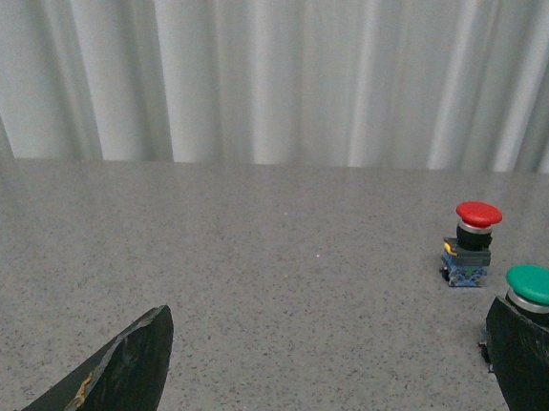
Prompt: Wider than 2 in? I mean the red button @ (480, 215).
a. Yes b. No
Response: b. No

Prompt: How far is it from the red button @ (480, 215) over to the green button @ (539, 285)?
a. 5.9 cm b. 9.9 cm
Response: b. 9.9 cm

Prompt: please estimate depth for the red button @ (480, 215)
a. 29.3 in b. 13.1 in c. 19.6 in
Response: b. 13.1 in

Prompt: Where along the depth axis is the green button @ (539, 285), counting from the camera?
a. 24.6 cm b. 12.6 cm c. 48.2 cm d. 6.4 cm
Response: a. 24.6 cm

